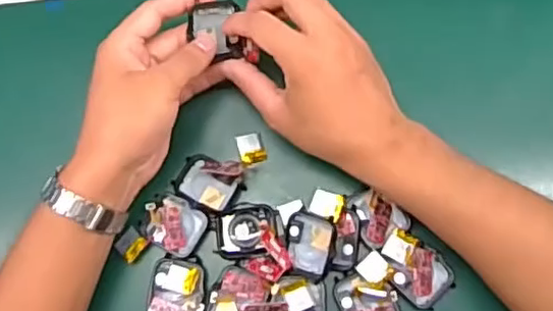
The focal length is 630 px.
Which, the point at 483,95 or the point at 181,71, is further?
the point at 483,95

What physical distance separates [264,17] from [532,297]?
239mm

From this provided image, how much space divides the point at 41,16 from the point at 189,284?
0.821 ft

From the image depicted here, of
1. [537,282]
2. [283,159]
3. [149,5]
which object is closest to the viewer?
[537,282]

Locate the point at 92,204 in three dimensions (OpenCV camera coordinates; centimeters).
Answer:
(-11.5, 3.0, 39.3)

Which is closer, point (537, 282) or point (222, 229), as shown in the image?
point (537, 282)

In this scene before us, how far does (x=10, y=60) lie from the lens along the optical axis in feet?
1.644

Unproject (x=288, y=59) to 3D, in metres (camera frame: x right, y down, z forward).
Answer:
(0.008, -0.060, 0.393)

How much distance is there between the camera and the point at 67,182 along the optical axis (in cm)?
39.0

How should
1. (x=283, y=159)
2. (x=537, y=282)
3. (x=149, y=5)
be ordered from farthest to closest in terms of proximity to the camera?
(x=283, y=159) → (x=149, y=5) → (x=537, y=282)

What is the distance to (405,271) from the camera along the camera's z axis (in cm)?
43.8

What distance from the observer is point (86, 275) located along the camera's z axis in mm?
406

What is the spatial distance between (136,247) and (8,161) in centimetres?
13.7

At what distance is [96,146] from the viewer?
0.392 metres

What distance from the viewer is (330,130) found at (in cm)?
39.8

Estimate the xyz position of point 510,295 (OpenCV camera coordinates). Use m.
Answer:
(0.146, 0.087, 0.396)

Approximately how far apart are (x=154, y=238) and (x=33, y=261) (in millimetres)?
88

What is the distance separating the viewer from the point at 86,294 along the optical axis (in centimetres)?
41.3

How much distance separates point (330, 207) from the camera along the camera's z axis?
0.437 metres

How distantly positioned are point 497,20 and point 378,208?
17.3cm

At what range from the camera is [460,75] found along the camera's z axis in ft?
1.576

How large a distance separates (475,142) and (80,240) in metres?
0.289

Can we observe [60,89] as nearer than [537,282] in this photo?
No
